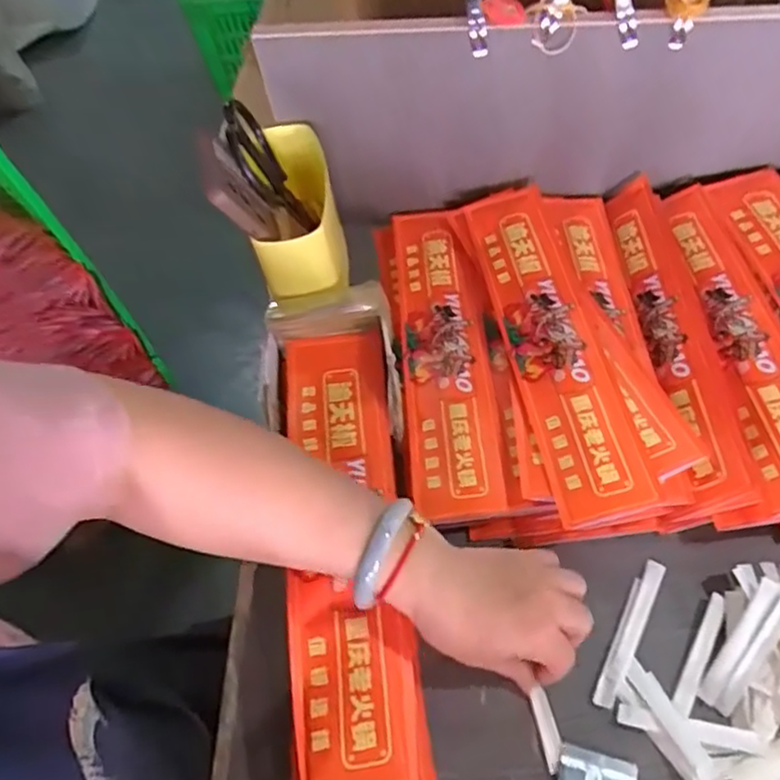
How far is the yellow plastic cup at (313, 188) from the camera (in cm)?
57.2
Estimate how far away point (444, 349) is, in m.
0.560
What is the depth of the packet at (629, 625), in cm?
45.0
